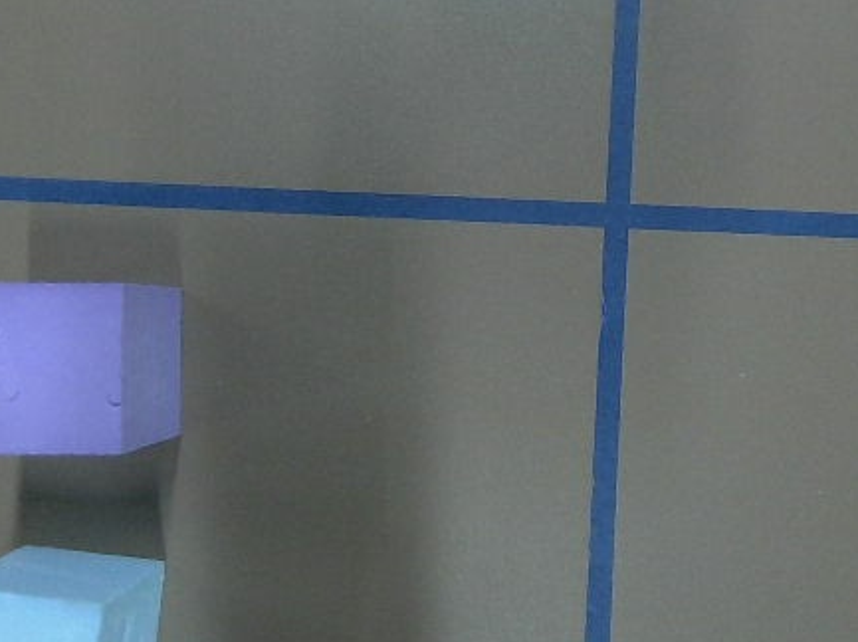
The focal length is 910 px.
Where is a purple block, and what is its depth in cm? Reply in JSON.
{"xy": [66, 367], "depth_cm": 32.6}
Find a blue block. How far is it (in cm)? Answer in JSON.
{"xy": [48, 629], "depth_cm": 31.9}
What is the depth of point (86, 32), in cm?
39.3
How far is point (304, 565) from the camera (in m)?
0.384
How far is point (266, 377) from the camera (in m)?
0.387
